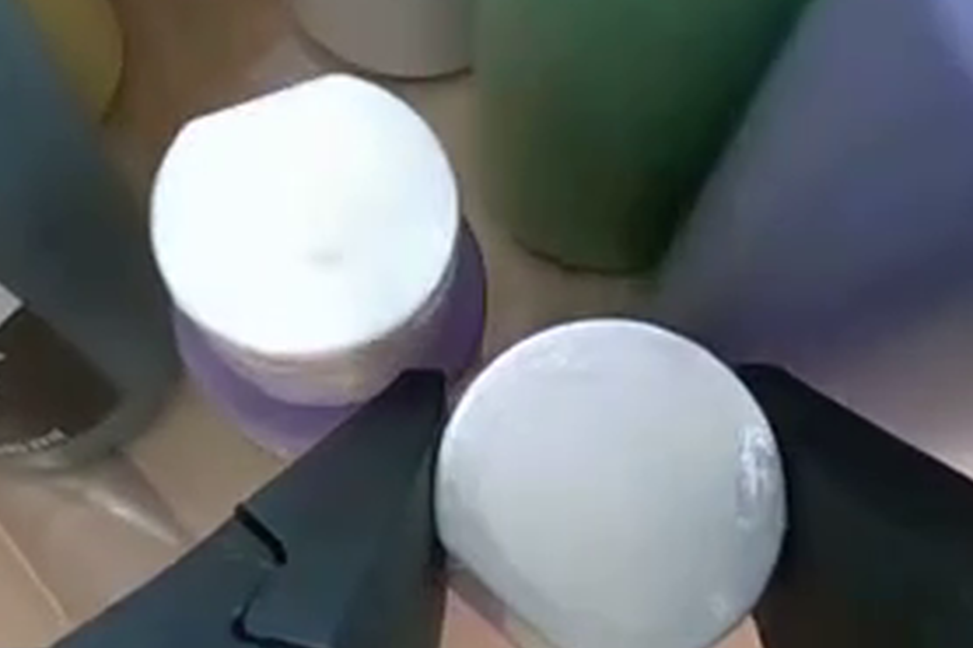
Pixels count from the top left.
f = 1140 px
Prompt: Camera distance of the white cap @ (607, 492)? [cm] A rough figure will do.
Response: approximately 9 centimetres

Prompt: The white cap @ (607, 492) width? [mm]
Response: approximately 25 millimetres

